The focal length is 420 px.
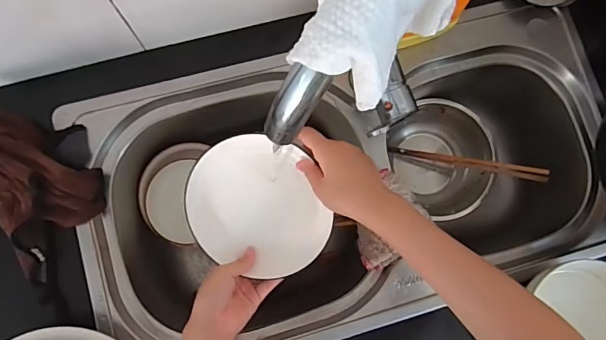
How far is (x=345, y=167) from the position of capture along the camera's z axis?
41.5 cm

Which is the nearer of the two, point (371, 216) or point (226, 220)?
point (371, 216)

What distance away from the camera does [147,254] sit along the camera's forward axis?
0.612m

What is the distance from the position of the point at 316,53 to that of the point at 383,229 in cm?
22.3

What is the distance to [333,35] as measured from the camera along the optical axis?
213 millimetres

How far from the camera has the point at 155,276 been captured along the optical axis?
599 mm

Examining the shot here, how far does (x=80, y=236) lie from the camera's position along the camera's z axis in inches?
20.06

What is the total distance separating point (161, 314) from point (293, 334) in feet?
0.562

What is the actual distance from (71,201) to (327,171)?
0.307m

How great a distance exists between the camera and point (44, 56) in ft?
1.684

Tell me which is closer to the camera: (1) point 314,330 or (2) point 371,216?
(2) point 371,216

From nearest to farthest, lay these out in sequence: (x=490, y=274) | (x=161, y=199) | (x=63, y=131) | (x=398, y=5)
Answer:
(x=398, y=5)
(x=490, y=274)
(x=63, y=131)
(x=161, y=199)

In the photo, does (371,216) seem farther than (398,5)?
Yes

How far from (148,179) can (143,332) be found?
0.223 m

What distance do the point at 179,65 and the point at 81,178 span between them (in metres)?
0.272

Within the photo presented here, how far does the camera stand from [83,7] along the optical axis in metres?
0.490

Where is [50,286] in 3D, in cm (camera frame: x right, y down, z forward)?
(-30.0, 13.9, 50.2)

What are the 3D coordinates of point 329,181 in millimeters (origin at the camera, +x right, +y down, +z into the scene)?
(26, 12, 423)

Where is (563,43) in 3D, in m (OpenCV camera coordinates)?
(0.365, -0.178, 0.593)

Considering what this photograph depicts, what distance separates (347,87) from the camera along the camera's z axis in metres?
0.569

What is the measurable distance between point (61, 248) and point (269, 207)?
25.6 cm

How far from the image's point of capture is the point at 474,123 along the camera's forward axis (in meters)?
0.682

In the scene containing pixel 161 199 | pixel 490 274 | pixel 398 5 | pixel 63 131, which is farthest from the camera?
pixel 161 199
